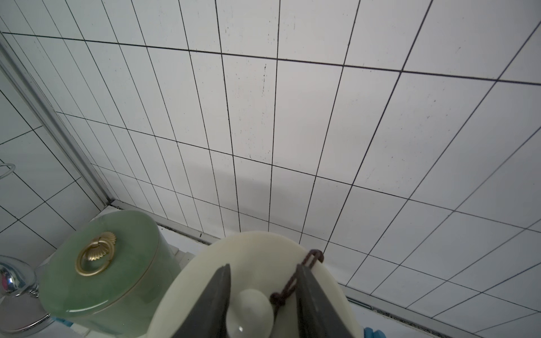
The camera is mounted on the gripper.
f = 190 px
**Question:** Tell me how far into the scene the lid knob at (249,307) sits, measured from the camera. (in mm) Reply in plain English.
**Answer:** The depth of the lid knob at (249,307) is 82 millimeters.

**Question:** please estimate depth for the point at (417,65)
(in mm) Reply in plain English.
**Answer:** Seen from the camera, the point at (417,65) lies at a depth of 193 millimeters.

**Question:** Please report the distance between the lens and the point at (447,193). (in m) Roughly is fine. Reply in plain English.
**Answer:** The point at (447,193) appears at a camera distance of 0.25 meters.

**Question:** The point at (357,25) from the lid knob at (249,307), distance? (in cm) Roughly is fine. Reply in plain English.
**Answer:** Measured point to point, the point at (357,25) and the lid knob at (249,307) are 24 centimeters apart.

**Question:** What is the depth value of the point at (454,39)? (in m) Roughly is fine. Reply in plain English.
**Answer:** The camera is separated from the point at (454,39) by 0.17 meters.

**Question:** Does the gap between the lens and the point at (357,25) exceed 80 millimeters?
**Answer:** yes

